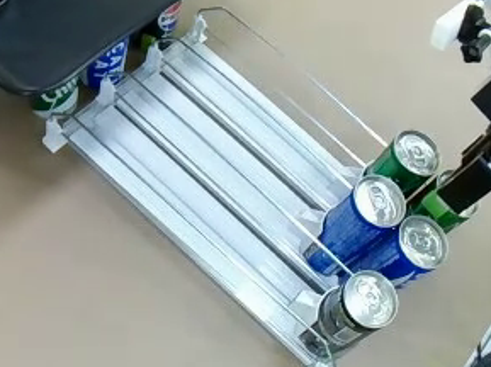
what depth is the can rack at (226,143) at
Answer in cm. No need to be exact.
67
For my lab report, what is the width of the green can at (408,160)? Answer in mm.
50
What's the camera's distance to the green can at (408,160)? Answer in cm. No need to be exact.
56
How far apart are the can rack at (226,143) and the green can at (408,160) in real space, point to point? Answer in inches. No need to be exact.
8
